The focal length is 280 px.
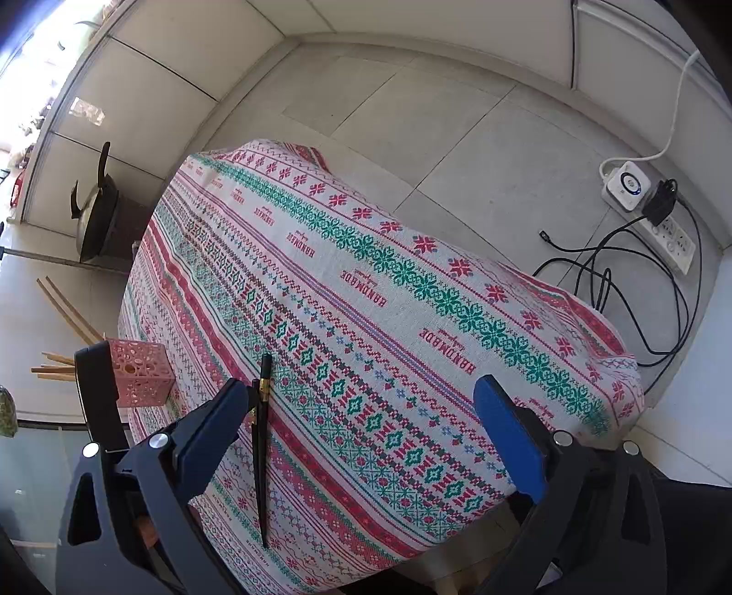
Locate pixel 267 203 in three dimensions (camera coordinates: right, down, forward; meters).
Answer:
(-0.096, -0.102, 0.266)

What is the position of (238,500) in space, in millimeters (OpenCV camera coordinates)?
(-135, 216, 230)

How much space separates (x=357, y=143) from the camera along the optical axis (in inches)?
22.13

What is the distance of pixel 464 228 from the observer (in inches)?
16.94

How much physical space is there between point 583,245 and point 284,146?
0.458 m

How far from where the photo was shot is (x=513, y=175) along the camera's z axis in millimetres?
397

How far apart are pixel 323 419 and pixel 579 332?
215mm

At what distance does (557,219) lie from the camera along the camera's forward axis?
356mm

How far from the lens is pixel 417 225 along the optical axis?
0.470m

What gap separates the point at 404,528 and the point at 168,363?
35.3 centimetres

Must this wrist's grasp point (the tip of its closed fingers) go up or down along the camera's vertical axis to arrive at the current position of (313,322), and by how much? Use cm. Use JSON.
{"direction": "up", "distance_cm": 2.1}

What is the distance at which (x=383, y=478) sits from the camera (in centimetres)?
16.7

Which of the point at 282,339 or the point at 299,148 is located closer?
the point at 282,339

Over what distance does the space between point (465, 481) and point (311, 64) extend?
3.809 ft

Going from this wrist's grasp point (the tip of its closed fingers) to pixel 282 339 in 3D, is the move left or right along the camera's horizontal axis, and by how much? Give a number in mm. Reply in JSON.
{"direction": "left", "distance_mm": 66}

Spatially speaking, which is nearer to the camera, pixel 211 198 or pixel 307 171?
pixel 307 171

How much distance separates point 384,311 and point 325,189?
0.123 m

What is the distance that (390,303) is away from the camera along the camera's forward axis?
0.606ft

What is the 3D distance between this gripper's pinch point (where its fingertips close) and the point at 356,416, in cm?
6.8

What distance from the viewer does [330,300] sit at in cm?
20.7

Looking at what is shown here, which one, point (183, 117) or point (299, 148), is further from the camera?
point (183, 117)

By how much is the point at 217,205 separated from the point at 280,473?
318mm

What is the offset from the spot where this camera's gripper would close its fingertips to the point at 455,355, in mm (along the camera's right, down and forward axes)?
(55, -5, 31)

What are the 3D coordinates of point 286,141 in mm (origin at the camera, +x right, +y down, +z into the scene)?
(-211, -455, 684)

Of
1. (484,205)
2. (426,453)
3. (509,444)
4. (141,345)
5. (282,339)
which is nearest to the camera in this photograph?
(509,444)

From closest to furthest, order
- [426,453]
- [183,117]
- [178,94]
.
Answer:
[426,453]
[178,94]
[183,117]

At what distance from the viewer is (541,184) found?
372 millimetres
